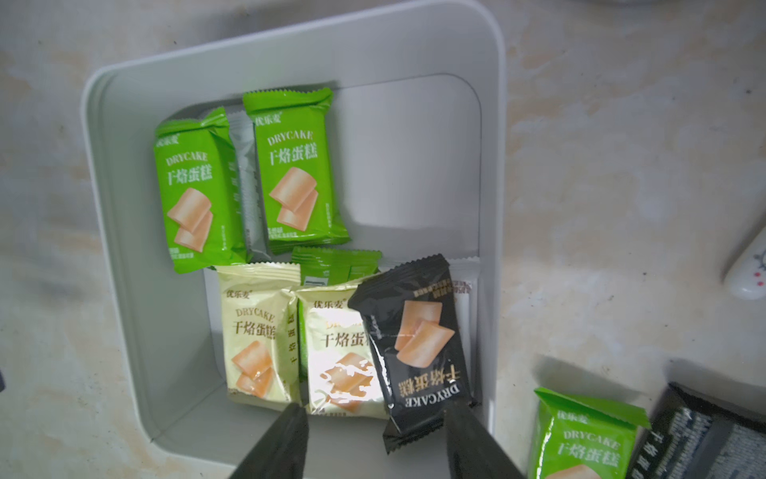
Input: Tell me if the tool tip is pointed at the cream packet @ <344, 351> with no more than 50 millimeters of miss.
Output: Yes
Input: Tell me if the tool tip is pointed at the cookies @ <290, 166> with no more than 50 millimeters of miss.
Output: No
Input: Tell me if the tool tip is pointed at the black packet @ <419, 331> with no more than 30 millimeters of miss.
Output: Yes
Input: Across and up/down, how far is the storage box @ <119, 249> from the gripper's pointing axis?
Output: It's 13.4 centimeters left and 2.6 centimeters up.
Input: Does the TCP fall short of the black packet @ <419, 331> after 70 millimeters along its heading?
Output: No
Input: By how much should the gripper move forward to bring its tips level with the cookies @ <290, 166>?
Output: It's 8.4 centimeters.
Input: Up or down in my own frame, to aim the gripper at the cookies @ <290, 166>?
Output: Shift up.
